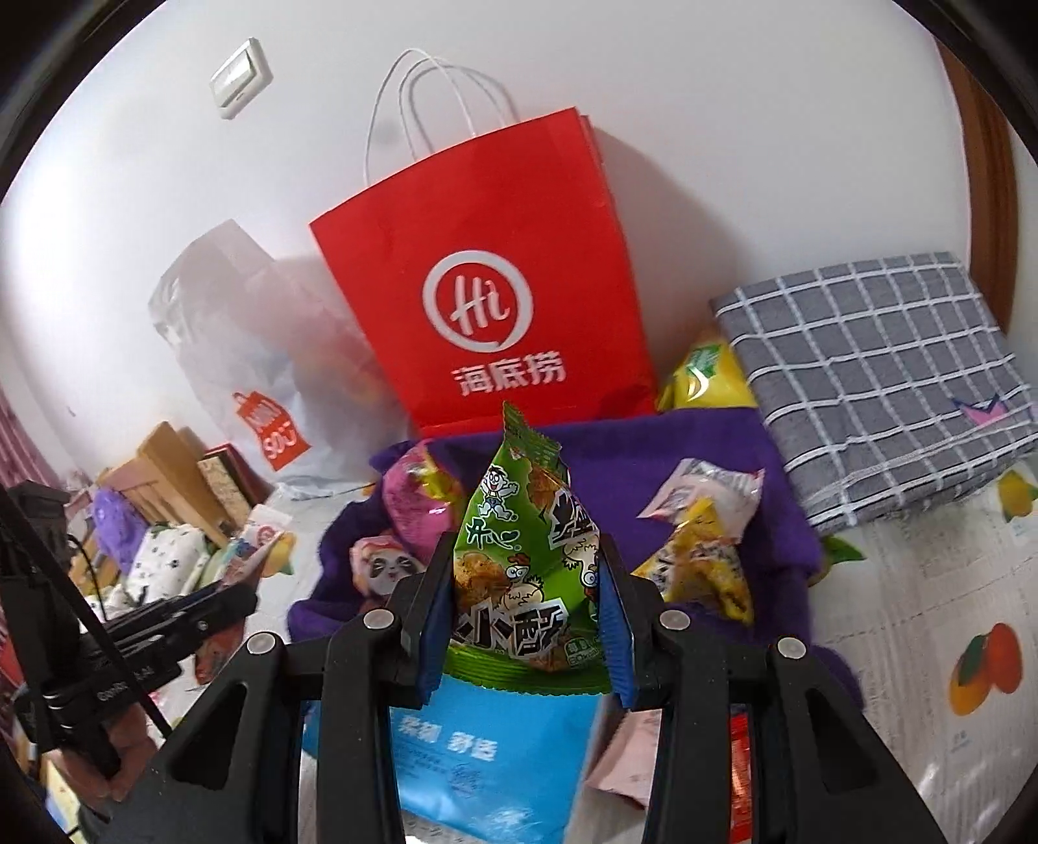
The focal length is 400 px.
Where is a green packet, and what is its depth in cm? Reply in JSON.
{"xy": [527, 540], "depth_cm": 10.7}
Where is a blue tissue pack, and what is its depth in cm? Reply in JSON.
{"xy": [488, 763], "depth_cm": 12.5}
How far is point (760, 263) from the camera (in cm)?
30.8
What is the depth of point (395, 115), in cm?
27.2
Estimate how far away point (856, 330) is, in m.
0.251
